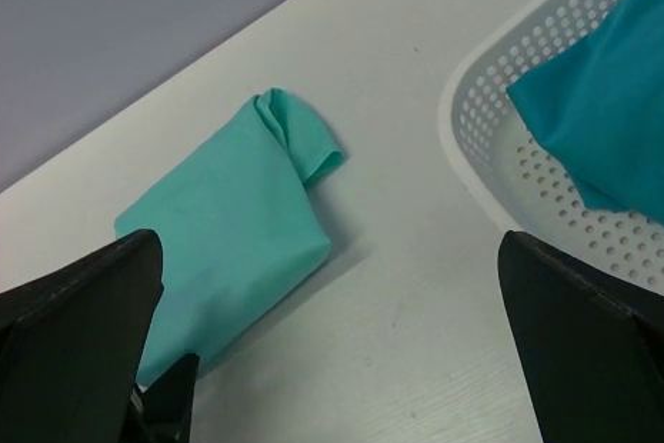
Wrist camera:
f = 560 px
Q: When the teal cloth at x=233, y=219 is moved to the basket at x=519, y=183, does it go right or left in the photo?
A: right
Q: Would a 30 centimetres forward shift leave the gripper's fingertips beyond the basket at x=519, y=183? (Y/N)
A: Y
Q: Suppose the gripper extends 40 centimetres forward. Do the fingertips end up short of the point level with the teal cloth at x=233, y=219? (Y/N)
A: N
